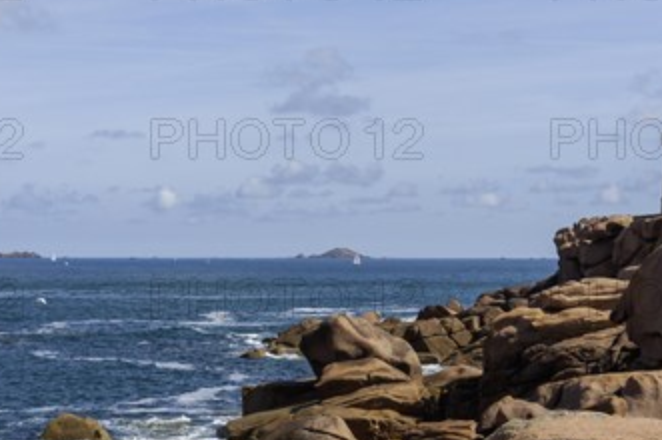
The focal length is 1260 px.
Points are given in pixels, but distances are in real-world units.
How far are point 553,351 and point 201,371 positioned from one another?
34.8 metres

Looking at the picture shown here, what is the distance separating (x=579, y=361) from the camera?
30.6 meters

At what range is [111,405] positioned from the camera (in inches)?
2037

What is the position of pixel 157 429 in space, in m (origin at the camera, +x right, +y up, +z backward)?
(-6.06, -7.28, -44.24)

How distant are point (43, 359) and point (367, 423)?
4281cm

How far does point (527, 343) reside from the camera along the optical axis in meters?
33.0

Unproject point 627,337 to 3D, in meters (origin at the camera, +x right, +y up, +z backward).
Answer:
(7.11, -2.81, -30.30)

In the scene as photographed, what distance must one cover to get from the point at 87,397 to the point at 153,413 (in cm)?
676

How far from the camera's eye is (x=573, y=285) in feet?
123

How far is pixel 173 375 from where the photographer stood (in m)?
62.2

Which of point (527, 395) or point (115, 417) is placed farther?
point (115, 417)

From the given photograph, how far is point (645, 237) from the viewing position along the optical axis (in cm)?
4708

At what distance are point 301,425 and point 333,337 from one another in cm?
1727

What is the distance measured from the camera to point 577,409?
2506cm

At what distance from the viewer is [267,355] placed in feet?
231

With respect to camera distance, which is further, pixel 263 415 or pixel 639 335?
pixel 263 415

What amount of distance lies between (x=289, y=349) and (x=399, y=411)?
39.2 m

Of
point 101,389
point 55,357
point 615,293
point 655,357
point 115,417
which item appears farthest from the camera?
point 55,357

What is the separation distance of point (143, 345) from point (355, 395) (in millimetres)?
46839

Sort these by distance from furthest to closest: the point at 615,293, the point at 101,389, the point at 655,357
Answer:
the point at 101,389 → the point at 615,293 → the point at 655,357

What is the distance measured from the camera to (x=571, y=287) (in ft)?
122

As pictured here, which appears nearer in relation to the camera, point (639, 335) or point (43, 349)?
point (639, 335)

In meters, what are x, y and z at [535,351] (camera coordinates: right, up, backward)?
(5.20, -3.34, -32.18)
